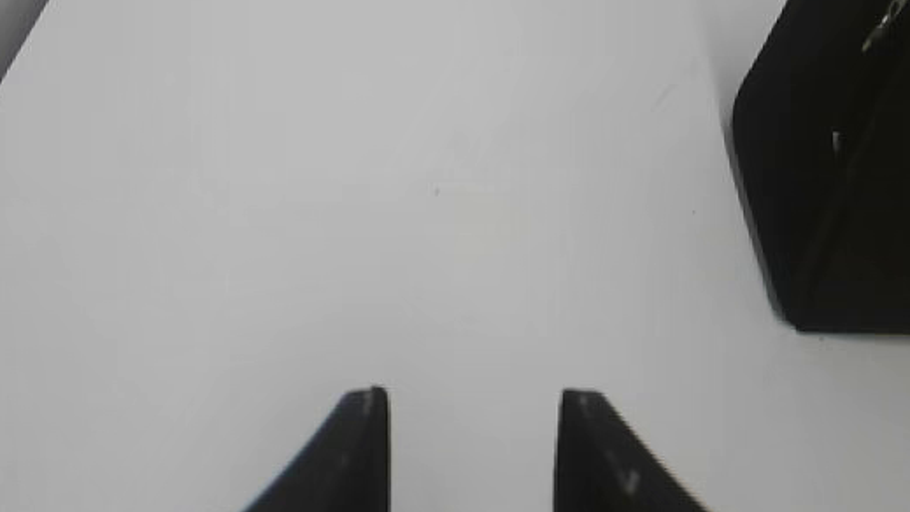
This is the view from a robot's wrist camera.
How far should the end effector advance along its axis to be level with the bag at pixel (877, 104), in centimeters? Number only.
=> 21.8
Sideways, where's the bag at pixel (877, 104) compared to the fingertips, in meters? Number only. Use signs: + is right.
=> 0.152
